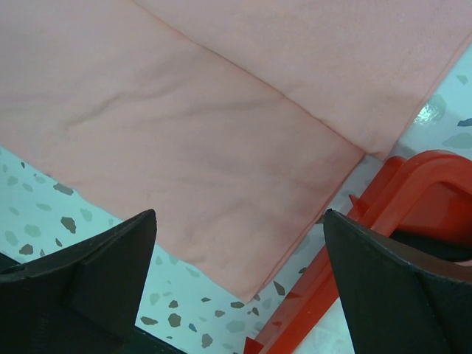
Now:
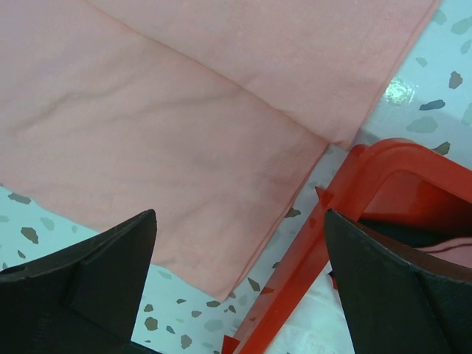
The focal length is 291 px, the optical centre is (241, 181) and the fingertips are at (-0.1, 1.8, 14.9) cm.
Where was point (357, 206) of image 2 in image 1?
[392, 216]
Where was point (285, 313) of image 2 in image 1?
[316, 315]
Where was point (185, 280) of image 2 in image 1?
[213, 279]
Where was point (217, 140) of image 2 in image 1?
[256, 145]
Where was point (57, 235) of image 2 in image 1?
[93, 226]
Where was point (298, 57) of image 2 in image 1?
[341, 69]
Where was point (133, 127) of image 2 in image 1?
[178, 128]
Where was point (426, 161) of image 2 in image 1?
[469, 174]
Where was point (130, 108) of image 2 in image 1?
[177, 109]
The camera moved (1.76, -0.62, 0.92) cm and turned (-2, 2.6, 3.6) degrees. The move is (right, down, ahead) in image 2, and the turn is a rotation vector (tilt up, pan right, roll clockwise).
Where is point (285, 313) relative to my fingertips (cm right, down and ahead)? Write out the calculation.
In image 1: (316, 315)
Lens distortion: small
With the camera's turn undone = (316, 315) rotated by (2, -2.6, -3.6) degrees = (309, 297)
Disparity in x = 309 - 285 = 24 px
Pixels from centre = 309 - 241 = 68 px
Depth = (focal length · move right - pixels from centre · move ahead) / disparity = (291 · 1.76 - 68 · 0.92) / 24 = (512.16 - 62.56) / 24 = 449.6 / 24 = 18.7 cm
Right of the camera = (x - centre x) · depth / focal length = (285 - 241) · 18.7 / 291 = 2.8 cm
Down from the camera = (y - centre y) · depth / focal length = (313 - 181) · 18.7 / 291 = 8.5 cm
Offset = (right, down, depth) - fingertips = (2.8, 8.5, 18.7) - (-0.1, 1.8, 14.9) = (2.9, 6.7, 3.8) cm
Would the fingertips close on that exact spot? no
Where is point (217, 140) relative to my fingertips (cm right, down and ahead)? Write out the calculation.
In image 1: (256, 145)
Lens distortion: small
With the camera's turn undone = (256, 145) rotated by (2, -2.6, -3.6) degrees = (240, 134)
Disparity in x = 240 - 217 = 23 px
Pixels from centre = 240 - 241 = -1 px
Depth = (focal length · move right - pixels from centre · move ahead) / disparity = (291 · 1.76 - (-1) · 0.92) / 23 = (512.16 - (-0.92)) / 23 = 513.08 / 23 = 22.3 cm
Right of the camera = (x - centre x) · depth / focal length = (217 - 241) · 22.3 / 291 = -1.8 cm
Down from the camera = (y - centre y) · depth / focal length = (140 - 181) · 22.3 / 291 = -3.1 cm
Offset = (right, down, depth) - fingertips = (-1.8, -3.1, 22.3) - (-0.1, 1.8, 14.9) = (-1.7, -4.9, 7.4) cm
Would the fingertips close on that exact spot? no
